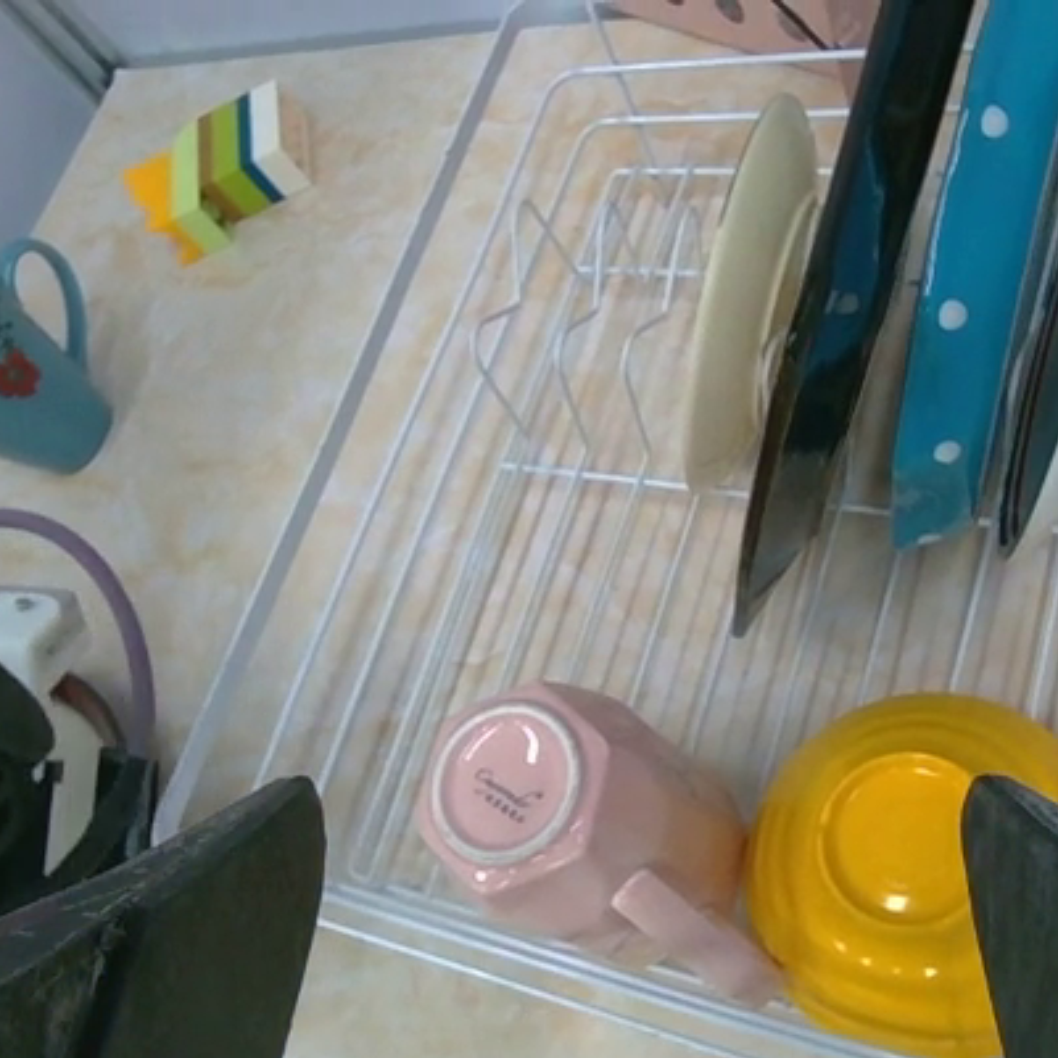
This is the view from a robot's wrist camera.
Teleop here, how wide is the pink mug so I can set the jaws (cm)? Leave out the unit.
6.6
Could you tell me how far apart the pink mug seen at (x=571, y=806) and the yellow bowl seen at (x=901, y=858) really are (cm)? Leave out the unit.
10.3
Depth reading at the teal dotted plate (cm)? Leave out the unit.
29.5
